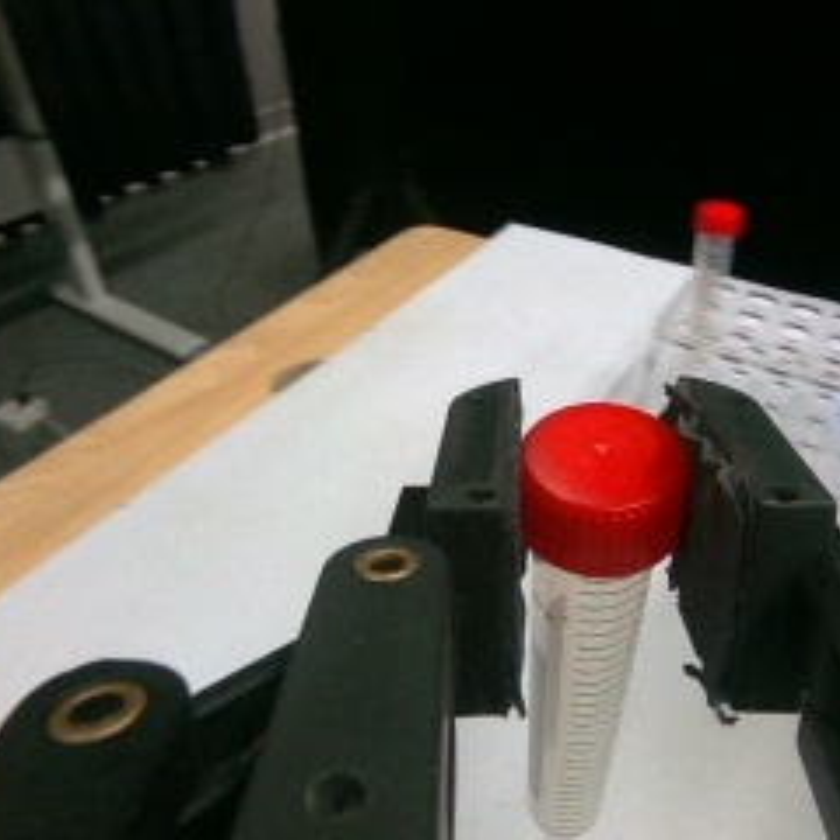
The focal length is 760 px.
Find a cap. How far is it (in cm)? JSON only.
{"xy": [603, 463], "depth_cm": 8.5}
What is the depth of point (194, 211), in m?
2.17
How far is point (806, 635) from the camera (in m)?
0.08
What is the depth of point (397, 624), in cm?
6.2
